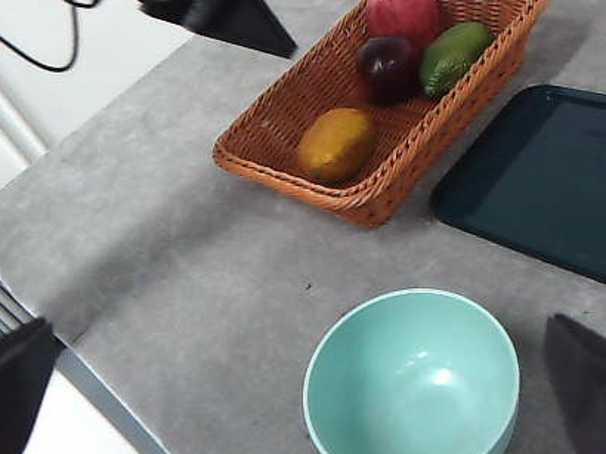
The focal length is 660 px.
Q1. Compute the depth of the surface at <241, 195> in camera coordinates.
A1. 0.634 meters

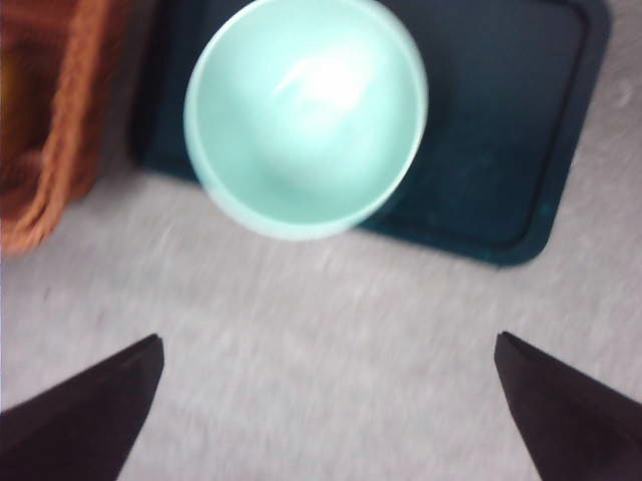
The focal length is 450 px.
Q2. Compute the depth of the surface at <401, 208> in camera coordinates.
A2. 0.275 meters

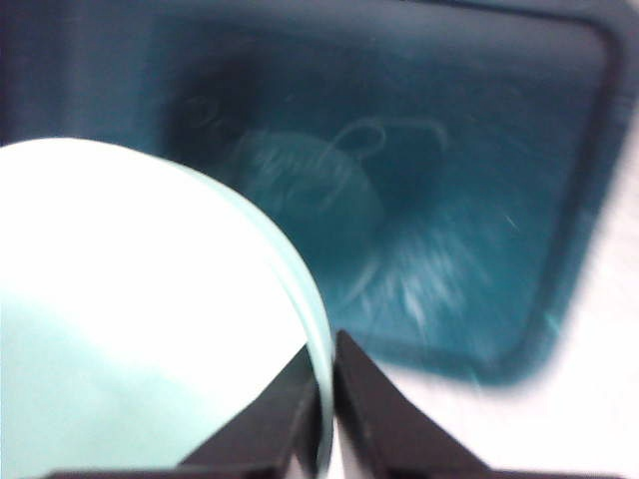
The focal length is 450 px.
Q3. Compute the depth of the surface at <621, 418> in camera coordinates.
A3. 0.197 meters

